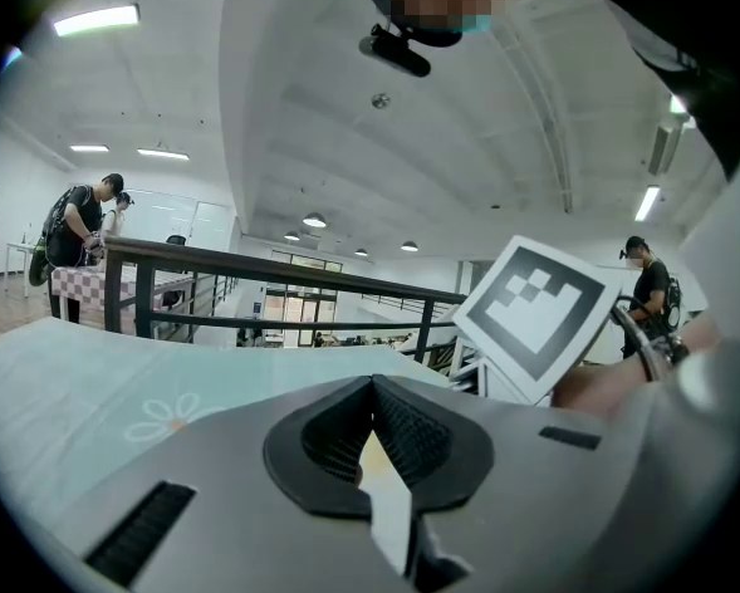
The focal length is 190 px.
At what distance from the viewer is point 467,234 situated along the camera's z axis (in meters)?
5.013

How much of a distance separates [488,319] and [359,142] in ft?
12.682

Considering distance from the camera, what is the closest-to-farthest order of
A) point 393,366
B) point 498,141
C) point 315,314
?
point 393,366 → point 498,141 → point 315,314

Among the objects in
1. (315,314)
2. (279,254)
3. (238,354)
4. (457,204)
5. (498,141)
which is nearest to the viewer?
(238,354)

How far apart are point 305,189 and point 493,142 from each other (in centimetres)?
426.4

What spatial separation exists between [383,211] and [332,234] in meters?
1.915

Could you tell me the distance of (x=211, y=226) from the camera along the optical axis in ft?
10.824

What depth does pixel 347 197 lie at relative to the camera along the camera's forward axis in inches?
185.40

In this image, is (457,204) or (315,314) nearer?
(457,204)

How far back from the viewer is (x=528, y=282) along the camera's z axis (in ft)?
0.261

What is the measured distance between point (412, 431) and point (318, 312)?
7074mm

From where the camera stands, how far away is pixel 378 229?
631.0 centimetres

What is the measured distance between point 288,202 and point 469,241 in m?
5.520

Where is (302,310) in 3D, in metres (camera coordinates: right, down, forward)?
(-2.420, 0.528, 6.560)

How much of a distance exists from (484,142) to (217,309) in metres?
5.270

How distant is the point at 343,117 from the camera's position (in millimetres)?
2233

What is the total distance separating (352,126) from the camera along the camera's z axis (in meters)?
2.417

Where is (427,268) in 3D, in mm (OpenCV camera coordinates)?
(1917, -932, 6082)

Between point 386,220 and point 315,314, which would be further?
point 315,314

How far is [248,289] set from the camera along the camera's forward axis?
18.343ft

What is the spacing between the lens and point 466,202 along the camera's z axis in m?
4.295

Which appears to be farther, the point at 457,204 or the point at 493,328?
the point at 457,204

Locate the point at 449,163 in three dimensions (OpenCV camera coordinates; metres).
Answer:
(1.541, -2.561, 3.039)
